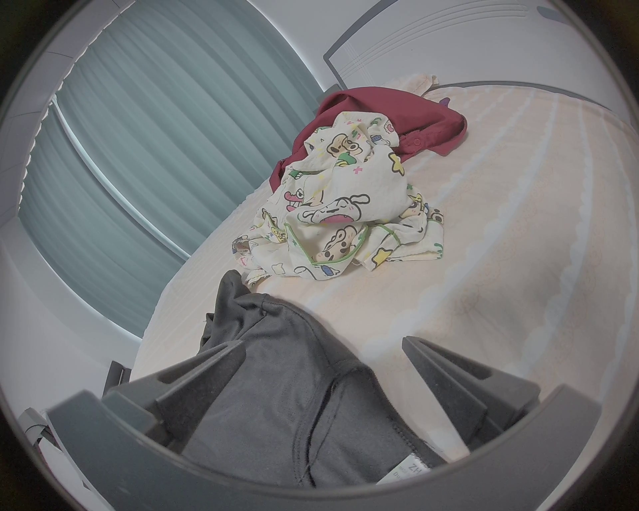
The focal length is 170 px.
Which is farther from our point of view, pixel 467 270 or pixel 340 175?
pixel 340 175

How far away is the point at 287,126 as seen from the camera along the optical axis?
1160mm

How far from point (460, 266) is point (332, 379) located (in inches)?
5.08

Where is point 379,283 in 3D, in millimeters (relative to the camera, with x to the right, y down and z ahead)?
(54, 25, 150)

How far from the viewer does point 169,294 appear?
82.7 cm

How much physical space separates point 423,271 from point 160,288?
211.9 centimetres

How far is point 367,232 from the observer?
0.509 ft

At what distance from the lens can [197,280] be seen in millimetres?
546

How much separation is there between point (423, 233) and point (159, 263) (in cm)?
193.5

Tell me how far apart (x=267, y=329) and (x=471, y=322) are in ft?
0.610

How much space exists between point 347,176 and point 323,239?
0.219 ft

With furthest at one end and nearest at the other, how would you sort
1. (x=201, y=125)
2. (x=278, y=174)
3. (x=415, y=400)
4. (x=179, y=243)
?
(x=179, y=243)
(x=201, y=125)
(x=278, y=174)
(x=415, y=400)

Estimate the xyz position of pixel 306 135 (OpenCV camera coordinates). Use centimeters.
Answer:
(-2.3, -21.2, 26.9)

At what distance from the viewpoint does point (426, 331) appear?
0.339 feet

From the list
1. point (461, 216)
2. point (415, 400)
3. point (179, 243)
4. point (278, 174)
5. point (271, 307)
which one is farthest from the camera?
point (179, 243)

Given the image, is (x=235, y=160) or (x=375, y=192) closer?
(x=375, y=192)

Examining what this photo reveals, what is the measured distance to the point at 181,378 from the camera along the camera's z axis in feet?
0.151

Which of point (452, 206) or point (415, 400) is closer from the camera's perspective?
point (415, 400)

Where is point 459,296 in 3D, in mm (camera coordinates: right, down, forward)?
(101, 30, 102)

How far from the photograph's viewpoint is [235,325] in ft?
0.690

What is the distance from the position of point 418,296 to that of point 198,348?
1.180 feet

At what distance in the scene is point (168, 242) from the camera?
120.7cm

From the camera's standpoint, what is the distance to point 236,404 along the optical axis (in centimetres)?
13.7
